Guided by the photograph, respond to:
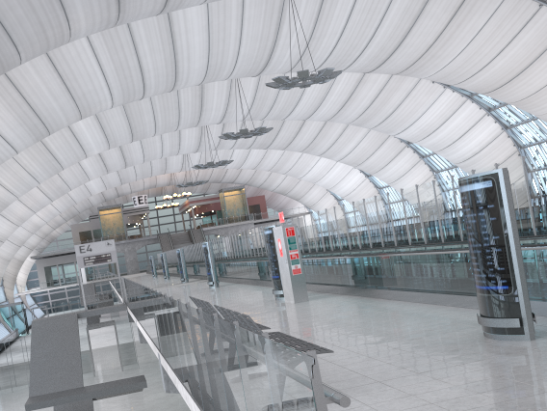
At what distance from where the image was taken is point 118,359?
6013 centimetres

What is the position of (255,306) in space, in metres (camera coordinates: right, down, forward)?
(-0.43, 2.46, 20.79)

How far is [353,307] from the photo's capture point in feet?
53.4

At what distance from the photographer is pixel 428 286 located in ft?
48.5

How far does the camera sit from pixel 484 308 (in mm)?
9672

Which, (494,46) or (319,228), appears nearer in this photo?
(319,228)

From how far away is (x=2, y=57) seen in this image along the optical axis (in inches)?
1234

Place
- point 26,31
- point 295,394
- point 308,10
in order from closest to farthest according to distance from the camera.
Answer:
point 295,394, point 26,31, point 308,10

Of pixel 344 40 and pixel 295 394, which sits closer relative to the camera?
pixel 295 394

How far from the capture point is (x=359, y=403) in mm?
7334

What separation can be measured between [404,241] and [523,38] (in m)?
34.5

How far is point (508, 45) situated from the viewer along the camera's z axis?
168ft

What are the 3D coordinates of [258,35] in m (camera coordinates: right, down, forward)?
(-0.81, -9.43, 47.92)

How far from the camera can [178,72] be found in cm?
4947

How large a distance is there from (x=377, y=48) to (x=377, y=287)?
35.8 meters

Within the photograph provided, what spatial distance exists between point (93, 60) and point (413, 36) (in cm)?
1850

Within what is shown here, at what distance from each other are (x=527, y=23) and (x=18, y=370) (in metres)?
36.5

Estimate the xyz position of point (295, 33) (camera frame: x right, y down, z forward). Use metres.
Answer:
(1.24, -9.67, 48.53)

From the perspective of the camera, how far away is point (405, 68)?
5485 centimetres

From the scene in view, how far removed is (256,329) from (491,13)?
44.9m

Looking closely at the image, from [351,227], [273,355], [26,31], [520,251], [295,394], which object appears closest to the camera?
[295,394]

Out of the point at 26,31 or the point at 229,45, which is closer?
the point at 26,31

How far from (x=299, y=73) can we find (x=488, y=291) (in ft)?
110
